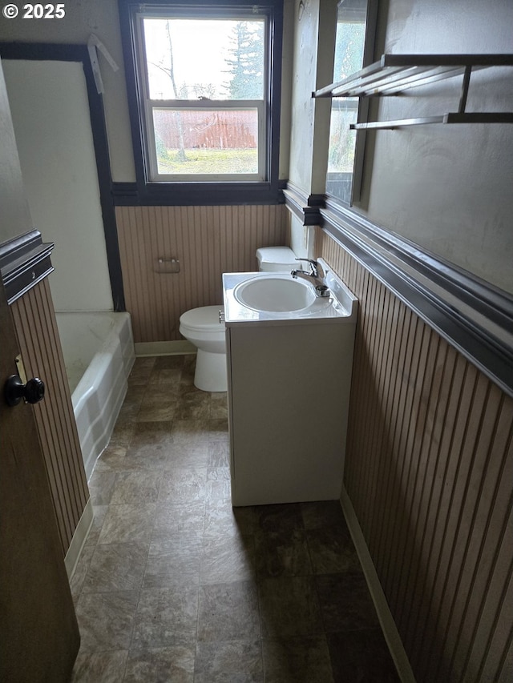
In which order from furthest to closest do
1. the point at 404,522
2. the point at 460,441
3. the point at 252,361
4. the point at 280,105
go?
the point at 280,105, the point at 252,361, the point at 404,522, the point at 460,441

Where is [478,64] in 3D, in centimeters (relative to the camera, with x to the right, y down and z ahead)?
(38, -47, 76)

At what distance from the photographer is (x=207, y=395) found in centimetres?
277

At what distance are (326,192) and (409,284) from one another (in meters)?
1.11

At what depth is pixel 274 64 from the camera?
2686mm

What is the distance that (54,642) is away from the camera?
120 centimetres

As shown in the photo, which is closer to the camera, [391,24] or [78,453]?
[391,24]

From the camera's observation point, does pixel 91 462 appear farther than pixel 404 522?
Yes

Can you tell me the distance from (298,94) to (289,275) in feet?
3.57

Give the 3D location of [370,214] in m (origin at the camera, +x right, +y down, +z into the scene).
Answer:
(0.39, -0.43, 1.52)

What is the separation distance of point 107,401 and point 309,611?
58.0 inches

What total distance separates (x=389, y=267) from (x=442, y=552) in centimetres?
74

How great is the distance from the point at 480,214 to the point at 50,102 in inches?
105

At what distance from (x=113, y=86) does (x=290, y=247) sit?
1.44m

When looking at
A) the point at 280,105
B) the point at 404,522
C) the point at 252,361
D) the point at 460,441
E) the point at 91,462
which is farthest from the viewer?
the point at 280,105

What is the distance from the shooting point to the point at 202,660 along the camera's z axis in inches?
53.5

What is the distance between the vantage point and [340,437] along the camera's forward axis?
1898 millimetres

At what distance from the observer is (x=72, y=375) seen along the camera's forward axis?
296cm

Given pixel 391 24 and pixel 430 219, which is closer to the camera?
pixel 430 219

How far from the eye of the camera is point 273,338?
5.55 feet

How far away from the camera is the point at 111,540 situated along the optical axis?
178cm

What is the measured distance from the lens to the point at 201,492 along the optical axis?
202 centimetres

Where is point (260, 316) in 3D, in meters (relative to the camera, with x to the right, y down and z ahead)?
(0.02, -0.09, 1.70)
